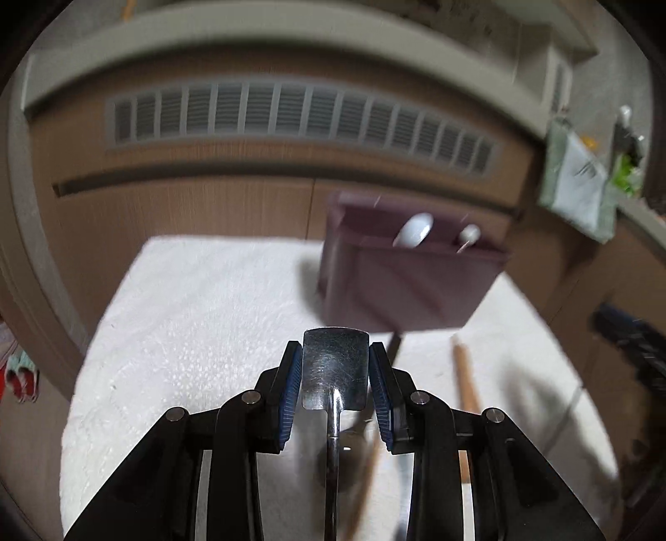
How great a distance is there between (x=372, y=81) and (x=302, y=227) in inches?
8.90

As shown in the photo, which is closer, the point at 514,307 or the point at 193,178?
the point at 193,178

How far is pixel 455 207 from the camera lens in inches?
15.17

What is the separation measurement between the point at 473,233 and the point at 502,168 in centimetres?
21.4

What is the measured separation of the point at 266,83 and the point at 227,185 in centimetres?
14.3

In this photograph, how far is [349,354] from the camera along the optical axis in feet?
0.380

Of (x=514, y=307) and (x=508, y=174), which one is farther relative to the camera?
(x=508, y=174)

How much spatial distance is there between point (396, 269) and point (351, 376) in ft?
0.374

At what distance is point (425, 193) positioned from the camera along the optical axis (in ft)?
1.181

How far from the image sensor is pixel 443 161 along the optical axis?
1.074 feet

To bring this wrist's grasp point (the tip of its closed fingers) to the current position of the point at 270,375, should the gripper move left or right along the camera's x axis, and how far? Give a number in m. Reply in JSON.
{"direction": "left", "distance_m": 0.024}

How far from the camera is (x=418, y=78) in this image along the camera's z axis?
9.64 inches

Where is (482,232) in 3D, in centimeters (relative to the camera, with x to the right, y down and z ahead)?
(17.4, -5.7, 26.0)

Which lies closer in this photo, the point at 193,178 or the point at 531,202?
the point at 193,178

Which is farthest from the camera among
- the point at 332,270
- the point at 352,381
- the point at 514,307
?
the point at 514,307

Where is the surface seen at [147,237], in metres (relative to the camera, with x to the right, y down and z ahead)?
(-0.280, -0.066, 0.307)

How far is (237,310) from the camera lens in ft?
0.790

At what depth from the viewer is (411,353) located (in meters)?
0.239

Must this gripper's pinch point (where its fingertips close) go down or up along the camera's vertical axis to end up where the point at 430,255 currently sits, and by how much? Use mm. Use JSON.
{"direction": "up", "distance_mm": 56}

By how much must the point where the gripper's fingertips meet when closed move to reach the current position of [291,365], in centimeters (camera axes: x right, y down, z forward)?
(-1.7, -0.1, -3.1)

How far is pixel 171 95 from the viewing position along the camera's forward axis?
0.200 meters

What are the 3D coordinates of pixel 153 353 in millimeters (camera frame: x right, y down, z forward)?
(-160, 63, 180)

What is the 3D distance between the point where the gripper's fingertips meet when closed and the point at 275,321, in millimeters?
124

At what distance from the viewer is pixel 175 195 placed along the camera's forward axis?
0.936ft

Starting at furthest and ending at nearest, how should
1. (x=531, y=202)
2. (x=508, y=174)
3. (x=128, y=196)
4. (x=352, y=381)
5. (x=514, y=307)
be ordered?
1. (x=531, y=202)
2. (x=508, y=174)
3. (x=514, y=307)
4. (x=128, y=196)
5. (x=352, y=381)

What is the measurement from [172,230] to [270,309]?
0.208m

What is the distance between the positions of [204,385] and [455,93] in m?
0.454
